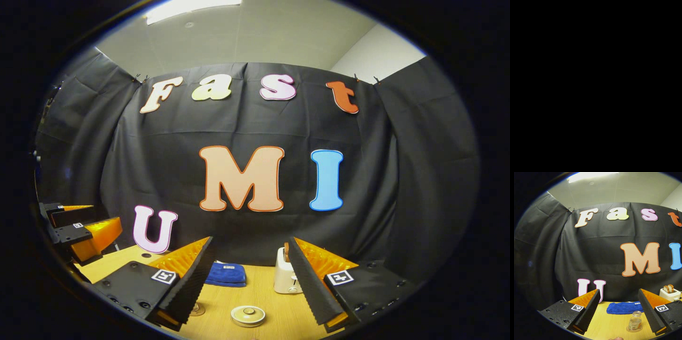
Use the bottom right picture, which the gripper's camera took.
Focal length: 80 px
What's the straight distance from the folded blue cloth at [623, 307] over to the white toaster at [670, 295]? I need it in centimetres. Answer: approximately 36.4 cm
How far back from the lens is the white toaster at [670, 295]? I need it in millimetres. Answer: approximately 239 mm
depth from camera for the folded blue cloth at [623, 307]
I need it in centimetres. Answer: approximately 41.9 cm
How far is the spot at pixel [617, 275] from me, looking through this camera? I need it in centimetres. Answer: approximately 58.5 cm
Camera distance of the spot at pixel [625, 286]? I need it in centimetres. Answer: approximately 55.7 cm
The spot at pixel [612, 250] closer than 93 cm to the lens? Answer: yes
